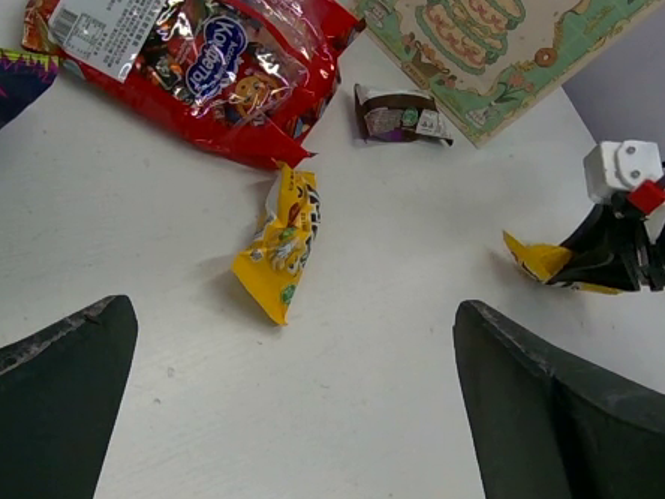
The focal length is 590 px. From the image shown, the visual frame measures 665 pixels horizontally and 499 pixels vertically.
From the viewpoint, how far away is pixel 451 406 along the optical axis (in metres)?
0.471

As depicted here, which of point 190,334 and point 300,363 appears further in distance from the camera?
point 300,363

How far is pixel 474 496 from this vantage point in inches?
17.59

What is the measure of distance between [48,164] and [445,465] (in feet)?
1.163

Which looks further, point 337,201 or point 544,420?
point 337,201

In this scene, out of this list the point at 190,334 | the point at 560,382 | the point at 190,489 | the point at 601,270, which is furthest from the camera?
the point at 601,270

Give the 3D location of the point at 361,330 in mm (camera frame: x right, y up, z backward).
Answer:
(22, -62, -456)

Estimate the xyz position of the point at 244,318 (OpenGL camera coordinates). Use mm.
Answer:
(-61, -48, -408)

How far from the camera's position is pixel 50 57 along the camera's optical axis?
0.350 metres

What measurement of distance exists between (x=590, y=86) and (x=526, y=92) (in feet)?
1.042

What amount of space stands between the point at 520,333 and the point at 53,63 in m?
0.338

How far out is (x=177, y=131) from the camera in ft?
1.405

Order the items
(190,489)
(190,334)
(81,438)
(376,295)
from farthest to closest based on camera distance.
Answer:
(376,295)
(190,334)
(190,489)
(81,438)

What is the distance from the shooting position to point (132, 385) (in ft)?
1.146

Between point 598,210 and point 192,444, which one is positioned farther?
point 598,210

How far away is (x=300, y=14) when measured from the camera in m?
0.491

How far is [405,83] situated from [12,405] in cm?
57.7

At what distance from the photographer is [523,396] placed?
0.101m

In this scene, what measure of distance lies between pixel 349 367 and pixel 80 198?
0.731ft

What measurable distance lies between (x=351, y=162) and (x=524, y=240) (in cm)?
21.3

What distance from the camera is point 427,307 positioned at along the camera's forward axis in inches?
19.78

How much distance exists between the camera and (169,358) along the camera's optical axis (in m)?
0.368

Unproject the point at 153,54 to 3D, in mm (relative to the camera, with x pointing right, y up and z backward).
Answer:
(-128, 140, -416)
